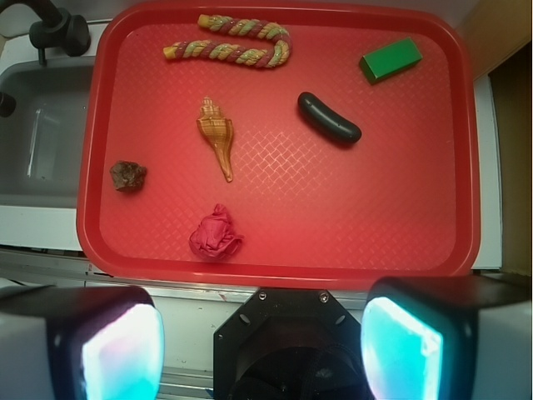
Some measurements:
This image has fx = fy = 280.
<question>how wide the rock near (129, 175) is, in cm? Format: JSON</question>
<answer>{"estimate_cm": 3.5}</answer>
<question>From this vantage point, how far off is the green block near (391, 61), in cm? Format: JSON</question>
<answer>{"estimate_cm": 28.9}</answer>
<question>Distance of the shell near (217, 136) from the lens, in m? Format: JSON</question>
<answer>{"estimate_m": 0.276}</answer>
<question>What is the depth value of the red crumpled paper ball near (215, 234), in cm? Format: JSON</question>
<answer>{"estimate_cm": 24.9}</answer>
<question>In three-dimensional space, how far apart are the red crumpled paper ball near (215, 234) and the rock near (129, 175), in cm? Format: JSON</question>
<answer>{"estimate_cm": 10.9}</answer>
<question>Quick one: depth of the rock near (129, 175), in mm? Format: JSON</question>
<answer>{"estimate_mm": 272}</answer>
